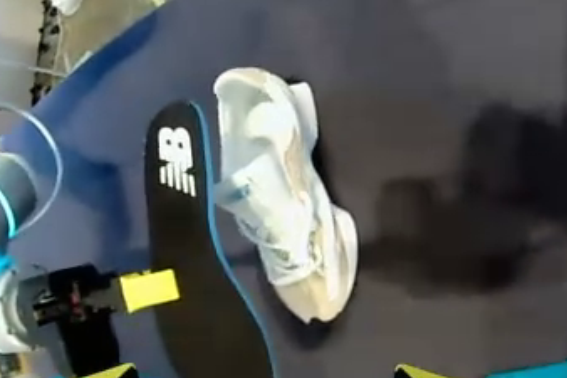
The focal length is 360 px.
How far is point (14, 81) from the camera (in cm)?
176.9
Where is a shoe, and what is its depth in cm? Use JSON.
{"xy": [280, 185], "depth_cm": 30.3}
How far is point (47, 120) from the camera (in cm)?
68.1
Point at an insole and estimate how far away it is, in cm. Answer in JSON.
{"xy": [203, 262], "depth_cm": 24.0}
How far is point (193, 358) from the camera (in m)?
0.252
